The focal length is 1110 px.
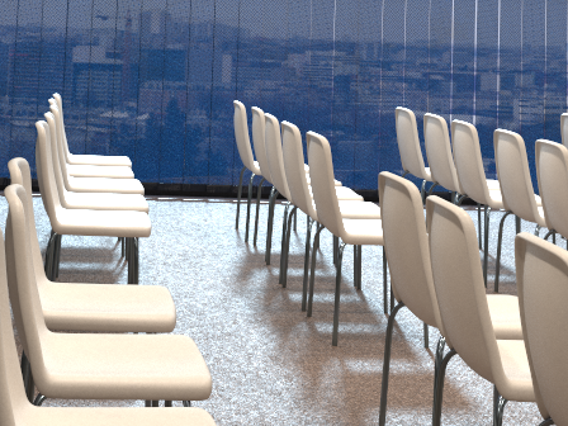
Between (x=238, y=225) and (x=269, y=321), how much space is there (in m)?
2.72

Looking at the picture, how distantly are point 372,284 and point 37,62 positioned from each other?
12.7 ft

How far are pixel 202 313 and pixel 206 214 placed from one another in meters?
3.02

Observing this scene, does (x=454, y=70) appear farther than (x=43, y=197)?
Yes

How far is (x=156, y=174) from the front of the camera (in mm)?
9343

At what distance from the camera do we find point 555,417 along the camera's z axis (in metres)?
2.72

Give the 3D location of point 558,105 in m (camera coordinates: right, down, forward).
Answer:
(2.35, -0.92, 9.86)

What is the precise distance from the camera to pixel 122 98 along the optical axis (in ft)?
30.1

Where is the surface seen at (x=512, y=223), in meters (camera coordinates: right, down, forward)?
(1.75, 0.06, 9.03)

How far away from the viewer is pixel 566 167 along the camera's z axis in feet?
17.8

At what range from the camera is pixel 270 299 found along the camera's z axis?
19.6 ft

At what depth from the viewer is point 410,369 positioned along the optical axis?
491 centimetres

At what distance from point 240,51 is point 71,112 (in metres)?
1.49

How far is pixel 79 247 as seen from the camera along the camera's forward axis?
7010mm

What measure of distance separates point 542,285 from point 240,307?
3.26 m

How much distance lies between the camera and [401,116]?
7.86 metres

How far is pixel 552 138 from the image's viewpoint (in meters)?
9.87

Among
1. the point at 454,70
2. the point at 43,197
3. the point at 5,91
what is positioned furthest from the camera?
the point at 454,70

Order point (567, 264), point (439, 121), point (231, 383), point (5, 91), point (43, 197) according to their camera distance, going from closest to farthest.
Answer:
point (567, 264) → point (231, 383) → point (43, 197) → point (439, 121) → point (5, 91)

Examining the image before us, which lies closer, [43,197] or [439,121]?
[43,197]

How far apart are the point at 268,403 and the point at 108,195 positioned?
196 centimetres

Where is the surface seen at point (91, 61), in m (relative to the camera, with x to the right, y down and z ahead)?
(-1.57, -1.20, 9.06)
